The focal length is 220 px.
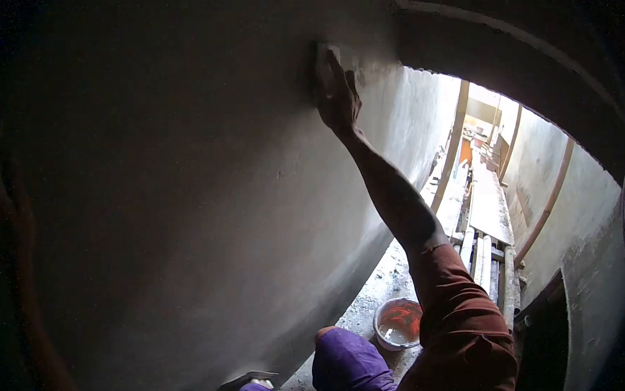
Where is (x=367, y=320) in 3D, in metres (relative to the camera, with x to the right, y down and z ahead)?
(0.258, 0.567, 0.873)

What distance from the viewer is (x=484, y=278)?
85.8 cm

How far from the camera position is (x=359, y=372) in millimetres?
436

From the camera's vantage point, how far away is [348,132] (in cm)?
43.0

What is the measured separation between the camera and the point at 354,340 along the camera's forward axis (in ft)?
1.83

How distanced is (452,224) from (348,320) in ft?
3.56

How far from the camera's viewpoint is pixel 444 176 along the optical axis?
1163 millimetres

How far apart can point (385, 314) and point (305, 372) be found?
419mm

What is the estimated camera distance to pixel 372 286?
40.66 inches

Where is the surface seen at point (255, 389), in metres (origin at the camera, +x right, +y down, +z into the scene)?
(-0.171, 0.590, 0.461)

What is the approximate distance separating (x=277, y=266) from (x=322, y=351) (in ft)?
0.98

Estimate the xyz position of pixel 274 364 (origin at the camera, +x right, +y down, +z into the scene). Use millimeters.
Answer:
(-171, 781, 786)

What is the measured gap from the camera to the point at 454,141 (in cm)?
107.2

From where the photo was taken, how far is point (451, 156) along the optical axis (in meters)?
1.13

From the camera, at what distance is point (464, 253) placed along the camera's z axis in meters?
1.06
